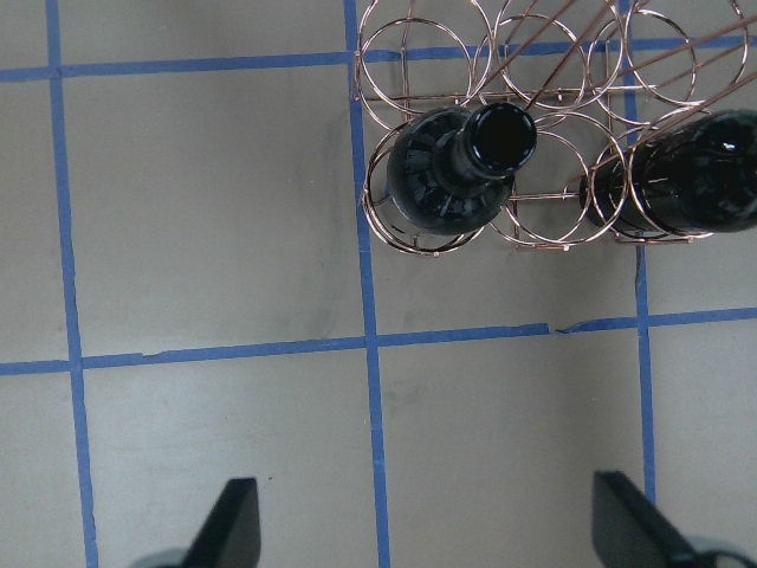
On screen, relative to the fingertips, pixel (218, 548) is lower.
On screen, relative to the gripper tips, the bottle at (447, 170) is higher.
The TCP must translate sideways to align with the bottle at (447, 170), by 0.02 m right.
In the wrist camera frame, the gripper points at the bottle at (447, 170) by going up.
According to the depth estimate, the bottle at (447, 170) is 0.26 m from the camera.
